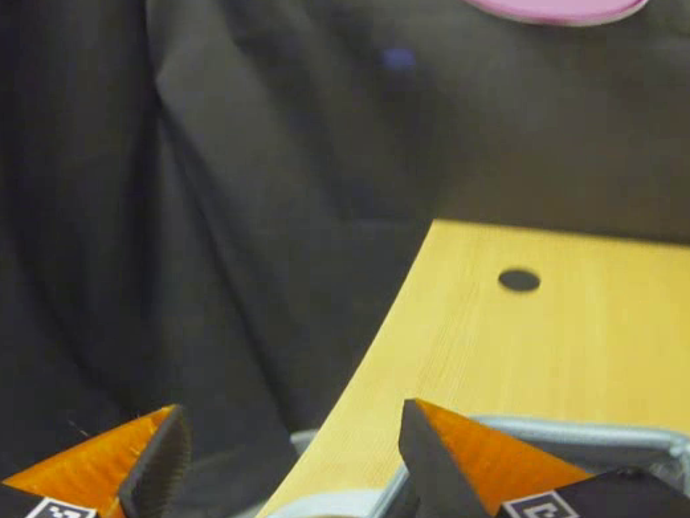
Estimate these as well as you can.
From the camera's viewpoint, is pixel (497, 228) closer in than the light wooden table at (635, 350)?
No
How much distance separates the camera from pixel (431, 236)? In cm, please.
64.4 cm
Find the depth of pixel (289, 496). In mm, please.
298 mm
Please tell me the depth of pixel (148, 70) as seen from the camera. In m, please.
0.578 m
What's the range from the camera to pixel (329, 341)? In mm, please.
959 mm
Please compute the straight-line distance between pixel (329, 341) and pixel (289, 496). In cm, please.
66.2 cm
